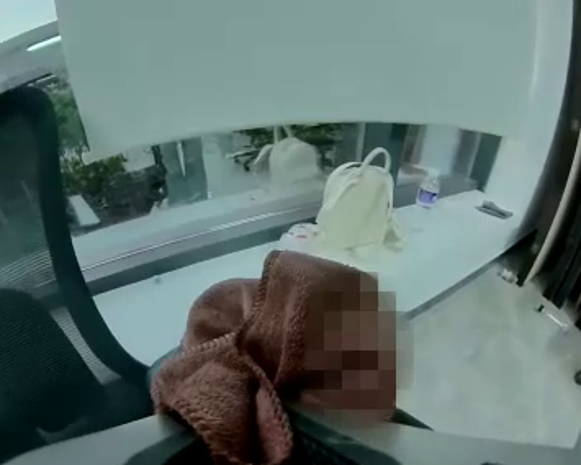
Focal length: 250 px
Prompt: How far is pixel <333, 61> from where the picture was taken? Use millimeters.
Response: 501 mm.

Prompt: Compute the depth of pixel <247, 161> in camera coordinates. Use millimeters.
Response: 990 mm.

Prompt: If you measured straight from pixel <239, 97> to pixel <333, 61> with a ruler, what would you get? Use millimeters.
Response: 222 mm.

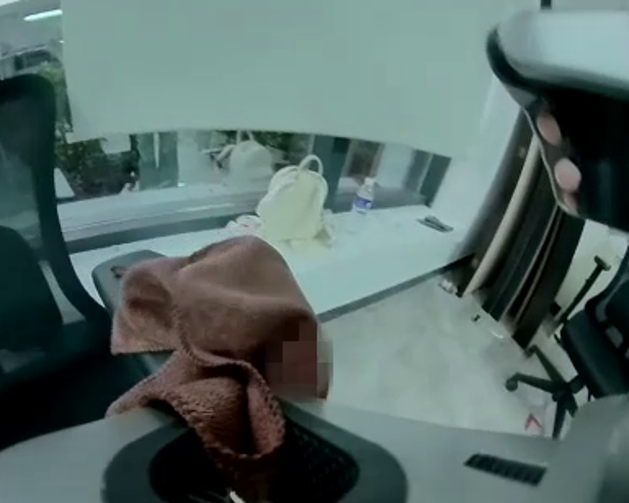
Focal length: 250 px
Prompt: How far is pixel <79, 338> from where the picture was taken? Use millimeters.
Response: 291 mm.

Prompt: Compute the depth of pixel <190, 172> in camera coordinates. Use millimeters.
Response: 1009 mm.

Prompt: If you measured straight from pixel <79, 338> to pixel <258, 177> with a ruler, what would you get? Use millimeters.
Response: 903 mm.

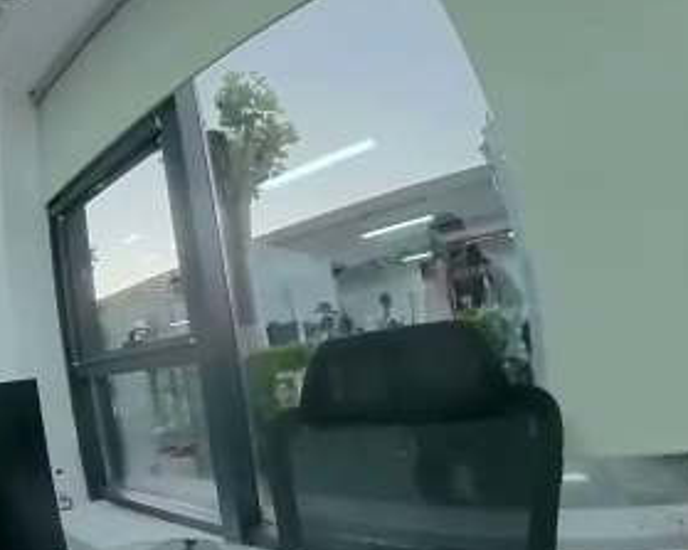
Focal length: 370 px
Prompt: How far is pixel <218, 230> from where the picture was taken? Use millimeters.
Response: 1117 mm.

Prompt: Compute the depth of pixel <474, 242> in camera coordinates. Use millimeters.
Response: 857 mm.

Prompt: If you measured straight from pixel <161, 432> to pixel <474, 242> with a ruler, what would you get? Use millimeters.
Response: 1233 mm.

